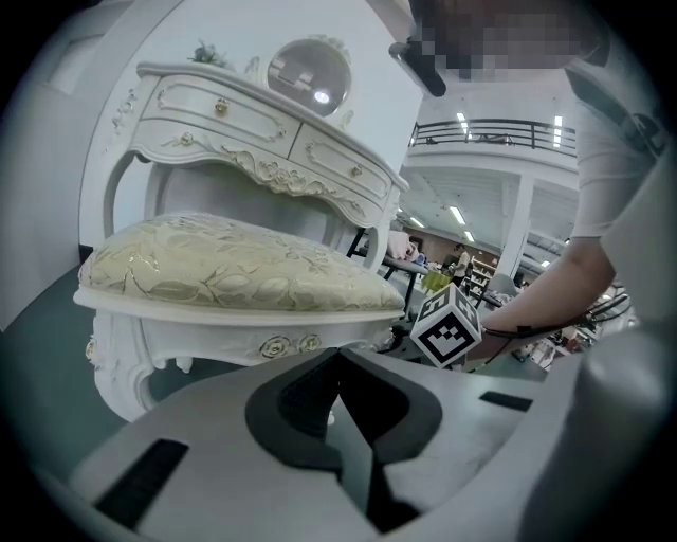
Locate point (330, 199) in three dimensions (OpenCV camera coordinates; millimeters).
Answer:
(-21, -228, 477)

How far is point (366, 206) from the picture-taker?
0.537 m

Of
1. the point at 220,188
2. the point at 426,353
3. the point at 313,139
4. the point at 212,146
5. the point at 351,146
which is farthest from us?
the point at 220,188

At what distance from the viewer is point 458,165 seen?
220.2 centimetres

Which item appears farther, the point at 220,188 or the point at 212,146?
the point at 220,188

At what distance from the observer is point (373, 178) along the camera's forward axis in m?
0.502

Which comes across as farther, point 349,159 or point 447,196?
point 447,196

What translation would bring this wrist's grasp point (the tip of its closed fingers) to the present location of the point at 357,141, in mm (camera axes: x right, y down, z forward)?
(54, -460, 305)

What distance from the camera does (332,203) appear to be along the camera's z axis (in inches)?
19.35

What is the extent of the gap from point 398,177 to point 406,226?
18.272 feet

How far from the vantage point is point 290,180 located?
0.393 m

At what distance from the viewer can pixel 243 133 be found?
0.928 ft

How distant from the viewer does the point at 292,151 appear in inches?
14.55

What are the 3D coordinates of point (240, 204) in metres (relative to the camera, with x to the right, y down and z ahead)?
(-0.468, -0.326, 0.676)

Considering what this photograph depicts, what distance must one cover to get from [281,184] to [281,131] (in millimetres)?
146

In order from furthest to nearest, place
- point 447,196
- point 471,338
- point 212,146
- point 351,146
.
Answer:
point 447,196, point 351,146, point 212,146, point 471,338

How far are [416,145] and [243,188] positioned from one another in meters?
4.137

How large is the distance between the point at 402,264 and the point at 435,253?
20.025ft

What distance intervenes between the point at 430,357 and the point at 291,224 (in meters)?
0.876

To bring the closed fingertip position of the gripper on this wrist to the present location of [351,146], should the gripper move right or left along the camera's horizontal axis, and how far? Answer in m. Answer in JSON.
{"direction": "right", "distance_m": 0.038}

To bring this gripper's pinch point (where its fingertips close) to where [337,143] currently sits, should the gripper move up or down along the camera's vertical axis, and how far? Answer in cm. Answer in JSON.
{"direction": "up", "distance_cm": 44.4}

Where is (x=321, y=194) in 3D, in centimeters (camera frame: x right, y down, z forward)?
(-4.9, -23.6, 45.7)

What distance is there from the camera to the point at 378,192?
0.535m

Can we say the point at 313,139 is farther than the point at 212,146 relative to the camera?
Yes

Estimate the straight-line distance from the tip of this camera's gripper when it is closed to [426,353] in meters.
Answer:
0.133

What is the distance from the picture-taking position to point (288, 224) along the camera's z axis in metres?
0.859

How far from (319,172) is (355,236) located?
0.522m
